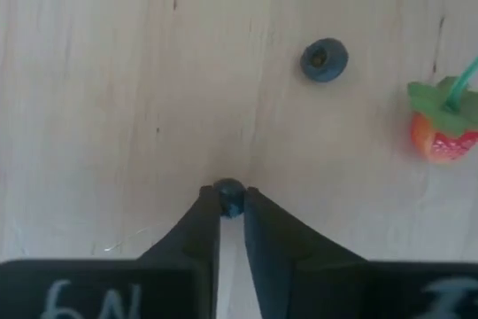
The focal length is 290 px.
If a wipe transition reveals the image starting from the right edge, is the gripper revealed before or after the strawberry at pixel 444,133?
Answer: After.
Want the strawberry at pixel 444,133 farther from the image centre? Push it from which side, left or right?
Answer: Left.
